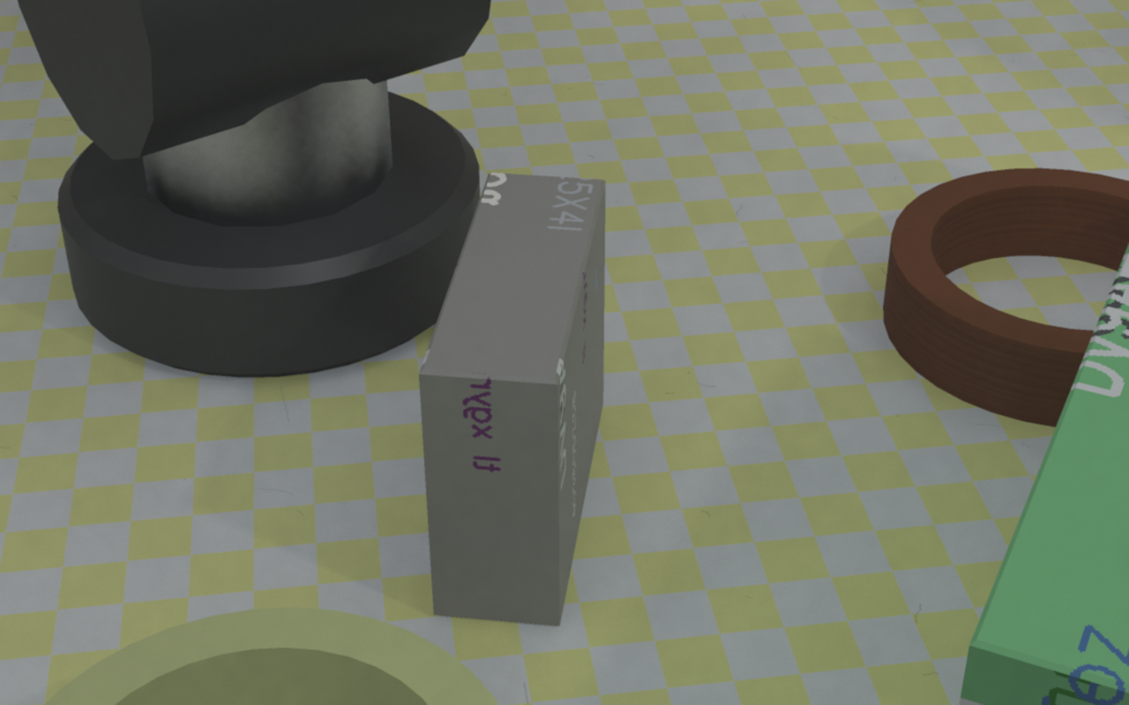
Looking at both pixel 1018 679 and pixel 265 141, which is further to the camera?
pixel 265 141

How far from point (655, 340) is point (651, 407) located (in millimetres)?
32

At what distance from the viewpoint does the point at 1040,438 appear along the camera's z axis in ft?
1.510

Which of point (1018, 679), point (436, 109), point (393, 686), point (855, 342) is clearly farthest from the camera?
point (436, 109)

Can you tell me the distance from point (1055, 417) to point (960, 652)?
0.302 feet

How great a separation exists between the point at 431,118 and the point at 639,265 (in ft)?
0.251

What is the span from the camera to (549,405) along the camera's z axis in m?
0.367

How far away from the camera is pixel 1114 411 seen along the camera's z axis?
1.007ft

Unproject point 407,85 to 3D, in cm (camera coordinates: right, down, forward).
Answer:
(-5.6, -9.4, 63.0)

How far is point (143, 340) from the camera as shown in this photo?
0.482m

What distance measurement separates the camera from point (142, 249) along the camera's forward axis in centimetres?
47.2

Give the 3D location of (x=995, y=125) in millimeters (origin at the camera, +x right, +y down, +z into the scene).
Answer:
(146, -77, 604)

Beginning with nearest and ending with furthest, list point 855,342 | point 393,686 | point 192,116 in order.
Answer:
point 393,686
point 192,116
point 855,342

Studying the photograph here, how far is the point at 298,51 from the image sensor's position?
446mm

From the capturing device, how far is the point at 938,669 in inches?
15.42

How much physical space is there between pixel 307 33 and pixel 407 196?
2.59 inches

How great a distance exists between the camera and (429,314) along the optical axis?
0.495 metres

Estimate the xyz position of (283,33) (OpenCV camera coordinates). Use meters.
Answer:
(-0.069, -0.079, 0.439)

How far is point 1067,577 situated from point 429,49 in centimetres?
26.4

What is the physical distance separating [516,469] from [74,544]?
12.0cm

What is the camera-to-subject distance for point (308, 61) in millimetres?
450

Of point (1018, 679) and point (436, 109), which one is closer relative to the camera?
point (1018, 679)

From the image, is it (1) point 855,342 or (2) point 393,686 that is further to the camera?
(1) point 855,342
